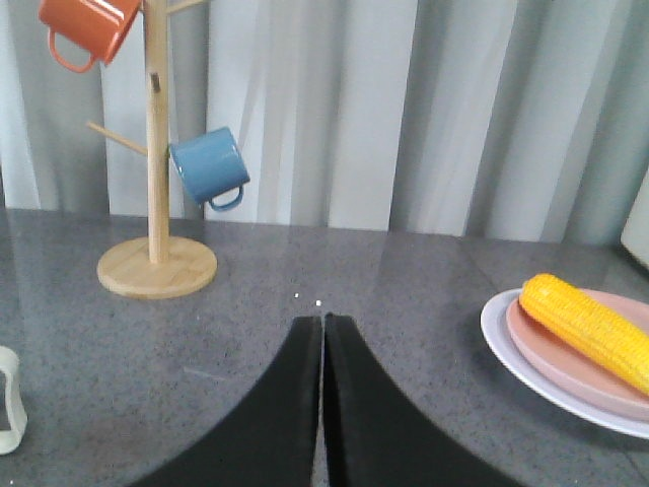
What's the range from the camera to the spot at <369, 163>?

72 cm

Tell me how far into the scene the spot at <222, 108> sits, measured from the camera.

68 cm

Does the spot at <229, 307> appear closer to the camera than the spot at <305, 139> in this picture? Return a boolean.

true

The spot at <498, 446> or the spot at <359, 38>, which one's closer?

the spot at <498, 446>

Checking: how far is the spot at <486, 67> from my camera right now?

67 cm

Tell me the distance between the spot at <305, 139> and the spot at <369, 163>.

10 cm

What is the Euclidean distance between the spot at <498, 446> and the spot at <222, 108>?

52 cm

